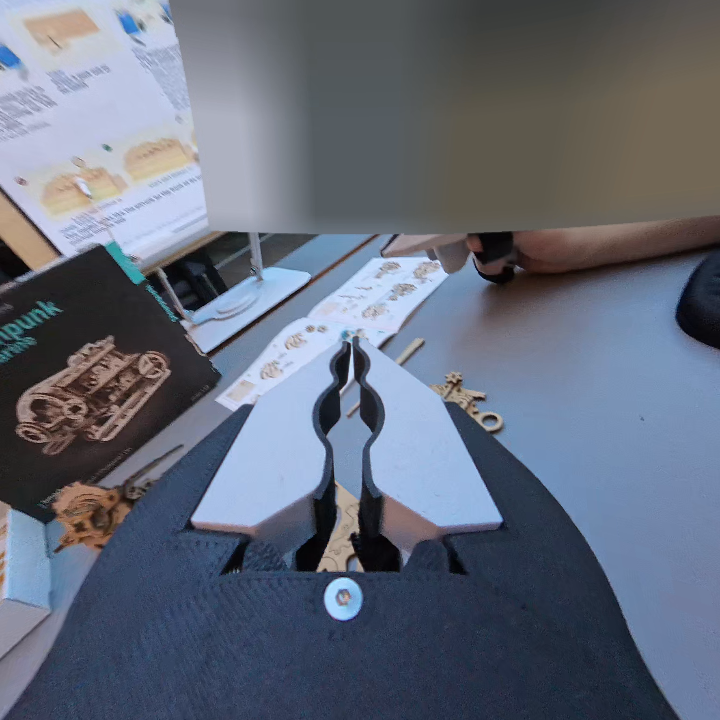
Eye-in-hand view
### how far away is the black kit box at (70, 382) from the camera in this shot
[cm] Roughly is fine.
Depth: 27 centimetres.

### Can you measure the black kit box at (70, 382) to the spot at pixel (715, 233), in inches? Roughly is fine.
It comes to 21 inches.

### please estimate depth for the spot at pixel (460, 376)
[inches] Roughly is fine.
The depth is 9 inches.

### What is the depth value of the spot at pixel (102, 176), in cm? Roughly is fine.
Depth: 35 centimetres.

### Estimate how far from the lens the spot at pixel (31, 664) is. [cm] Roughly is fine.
Somewhere near 19 centimetres.

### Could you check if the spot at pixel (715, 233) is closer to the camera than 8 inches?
Nope

